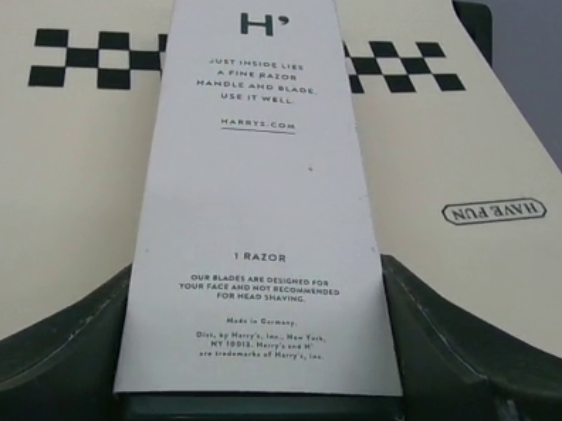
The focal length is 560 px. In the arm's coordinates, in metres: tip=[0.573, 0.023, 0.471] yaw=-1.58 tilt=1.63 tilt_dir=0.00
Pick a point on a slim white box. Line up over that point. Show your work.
Slim white box: at (259, 299)
Going straight down, the gripper lands at: (266, 269)
Gap right in the picture ≈ -0.005 m
Gap up in the picture ≈ -0.025 m
Picture right, in the arm's axes = (cos(yaw), sin(yaw)) = (cos(-1.58), sin(-1.58)) = (-0.009, -1.000)
Picture up, in the arm's axes = (-sin(yaw), cos(yaw)) = (1.000, -0.009)
Move = gap right × picture right + gap up × picture up = -0.005 × (-0.009, -1.000) + (-0.025) × (1.000, -0.009) = (-0.025, 0.005) m
Goal = tip + move = (0.573, 0.023) + (-0.025, 0.005) = (0.548, 0.028) m
Distance to move = √((-0.025)² + 0.005²) = 0.025 m
Lined up before moving (within 0.02 m)? 0.025 ≥ 0.02, so no
